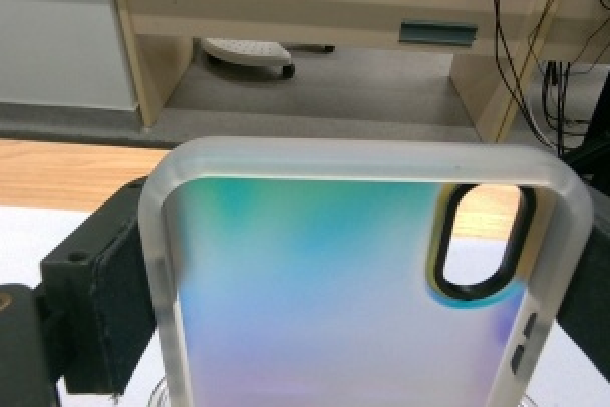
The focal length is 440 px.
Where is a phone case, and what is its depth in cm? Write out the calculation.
Pixel: (314, 317)
Edges: (149, 273), (570, 273)
Size in the image = 570 - 149 = 421 px
True size: about 7.7 cm
Distance from the camera = focal length * true size / size in the image = 440 * 7.7 / 421 = 8.0 cm
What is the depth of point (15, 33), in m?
1.274
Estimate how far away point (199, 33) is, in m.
1.288
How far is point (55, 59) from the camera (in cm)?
132.2
